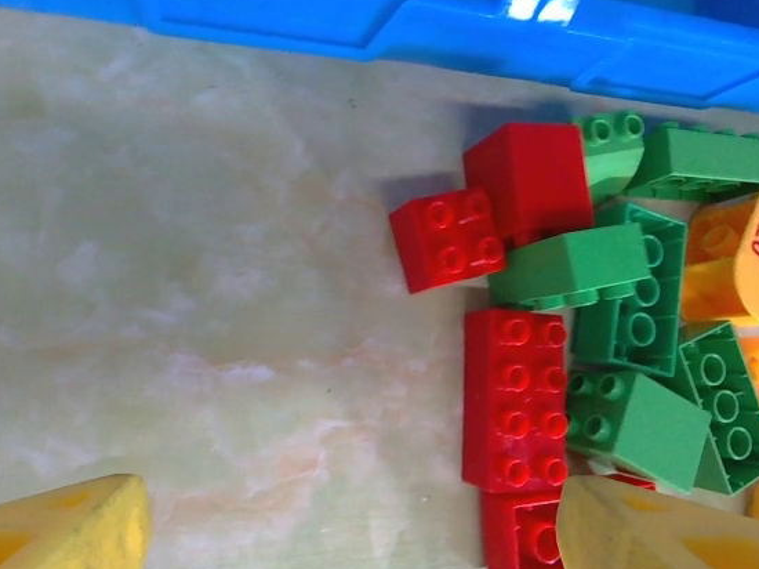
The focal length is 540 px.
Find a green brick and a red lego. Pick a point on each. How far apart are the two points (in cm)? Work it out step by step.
Green brick: at (629, 423), depth ≈ 19.1 cm
Red lego: at (529, 165), depth ≈ 19.0 cm
Gap in the image plane ≈ 9.8 cm
Depth gap = 19.1 − 19.0 = 0.1 cm
Total distance = √(gap in the image plane² + depth gap²) = √(9.8² + 0.1²) = 9.8 cm
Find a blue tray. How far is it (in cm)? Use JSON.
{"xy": [694, 37], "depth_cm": 18.8}
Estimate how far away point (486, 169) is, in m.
0.203
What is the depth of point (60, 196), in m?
0.170
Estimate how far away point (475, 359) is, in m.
0.201
